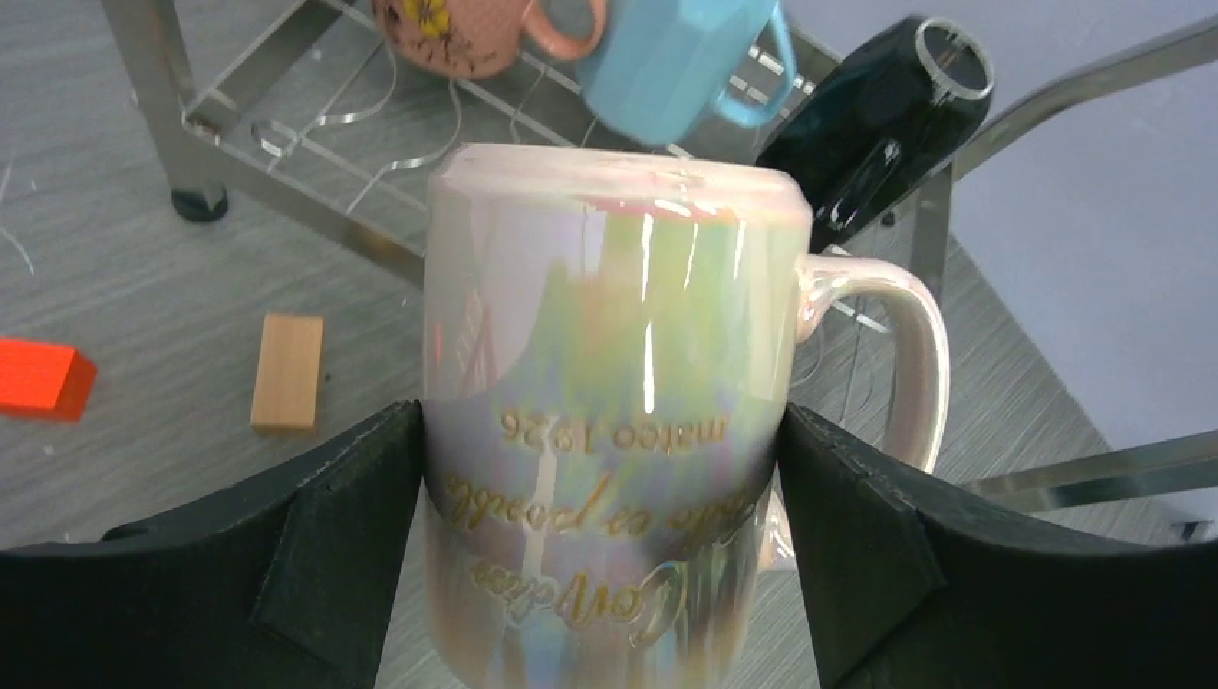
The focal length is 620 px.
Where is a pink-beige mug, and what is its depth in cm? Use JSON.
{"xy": [454, 36], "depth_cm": 30.0}
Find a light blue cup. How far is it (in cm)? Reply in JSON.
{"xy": [661, 65], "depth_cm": 30.8}
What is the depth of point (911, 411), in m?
0.157
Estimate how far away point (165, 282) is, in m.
0.284
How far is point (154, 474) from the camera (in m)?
0.256
